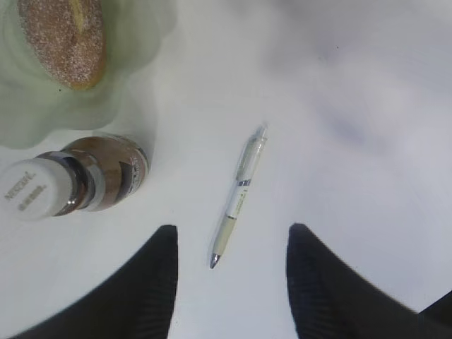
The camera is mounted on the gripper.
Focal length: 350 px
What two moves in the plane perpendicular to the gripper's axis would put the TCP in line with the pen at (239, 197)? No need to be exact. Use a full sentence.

To center the pen at (239, 197) on the tool axis, the gripper moves 1cm right and 8cm down.

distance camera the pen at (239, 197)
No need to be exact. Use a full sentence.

In camera coordinates, the pen at (239, 197) has a depth of 33cm.

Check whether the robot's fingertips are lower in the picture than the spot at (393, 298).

No.

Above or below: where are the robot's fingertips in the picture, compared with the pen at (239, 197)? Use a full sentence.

The robot's fingertips appear below the pen at (239, 197) in the picture.

